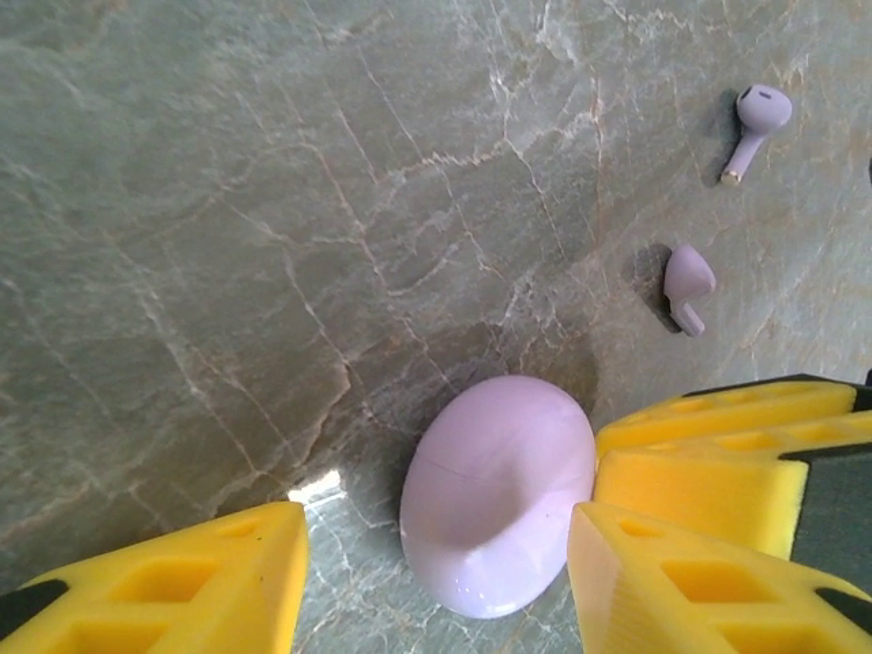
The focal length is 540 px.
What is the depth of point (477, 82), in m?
0.10
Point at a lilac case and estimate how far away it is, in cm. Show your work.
Location: (497, 492)
Edges: (451, 609), (538, 379)
Size in the image = sqrt((538 - 451)**2 + (609 - 379)**2) = 246 px
Actual size ~ 4.8 cm
Depth = focal length * actual size / size in the image = 540 * 4.8 / 246 = 10.5 cm
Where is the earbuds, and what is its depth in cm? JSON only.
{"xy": [688, 286], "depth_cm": 15.4}
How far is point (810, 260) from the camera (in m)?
0.24
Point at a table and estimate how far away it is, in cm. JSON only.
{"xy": [206, 205], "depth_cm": 7.6}
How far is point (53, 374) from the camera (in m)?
0.07
